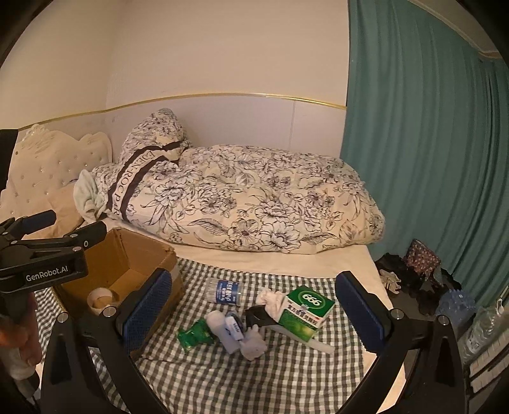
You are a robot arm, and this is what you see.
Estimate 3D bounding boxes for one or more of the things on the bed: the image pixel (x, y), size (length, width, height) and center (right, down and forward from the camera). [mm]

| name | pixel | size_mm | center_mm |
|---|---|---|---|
| green medicine box | [304, 310] | [90, 81, 94] | [106, 232, 364] |
| green plastic packaging | [199, 333] | [71, 59, 33] | [-128, 269, 335] |
| white plastic bottle | [215, 320] | [92, 37, 47] | [-66, 262, 340] |

